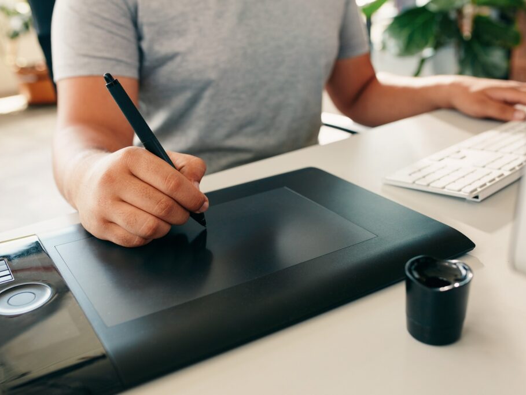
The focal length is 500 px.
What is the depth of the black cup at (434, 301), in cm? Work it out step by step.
Edge pixels: (435, 257), (435, 346)
Actual span ~ 6.7 cm
Span in the image = 346 - 257 = 89 px
Distance = focal length * actual span / span in the image = 500 * 6.7 / 89 = 37.6 cm
